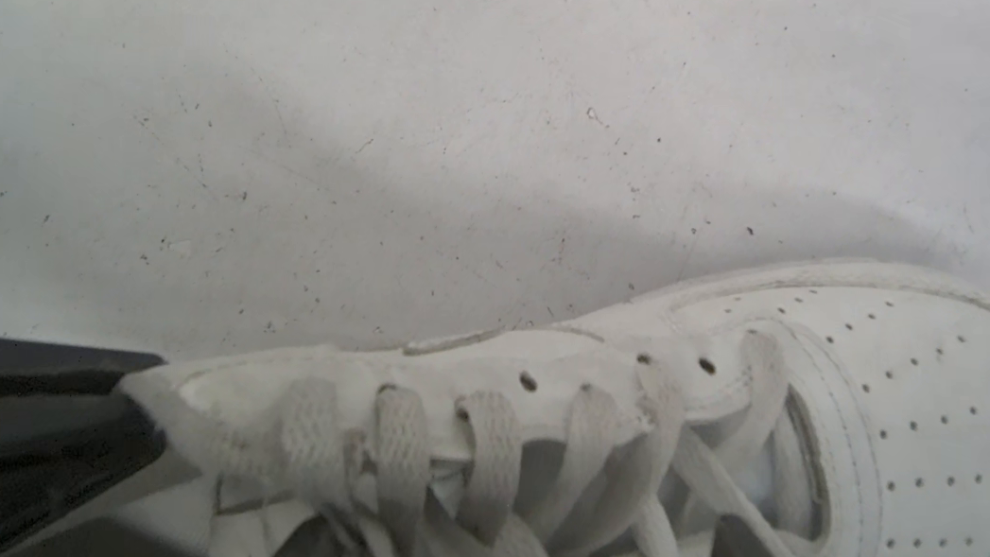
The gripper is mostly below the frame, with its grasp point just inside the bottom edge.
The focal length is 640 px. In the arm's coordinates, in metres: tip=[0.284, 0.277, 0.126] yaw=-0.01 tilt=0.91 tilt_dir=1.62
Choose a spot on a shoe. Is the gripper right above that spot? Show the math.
Shoe: at (841, 400)
Going straight down, the gripper lands at: (530, 549)
Offset right in the picture ≈ 0.068 m
Offset up in the picture ≈ 0.027 m
Picture right, in the arm's axes = (cos(yaw), sin(yaw)) = (cos(-0.01), sin(-0.01)) = (1.000, -0.010)
Picture up, in the arm's axes = (-sin(yaw), cos(yaw)) = (0.010, 1.000)
Move = offset right × picture right + offset up × picture up = 0.068 × (1.000, -0.010) + 0.027 × (0.010, 1.000) = (0.068, 0.026) m
Target = tip + move = (0.284, 0.277) + (0.068, 0.026) = (0.352, 0.303) m
Length of the move = √(0.068² + 0.026²) = 0.073 m
Lined up (within 0.02 m)? 0.073 ≥ 0.02, so no
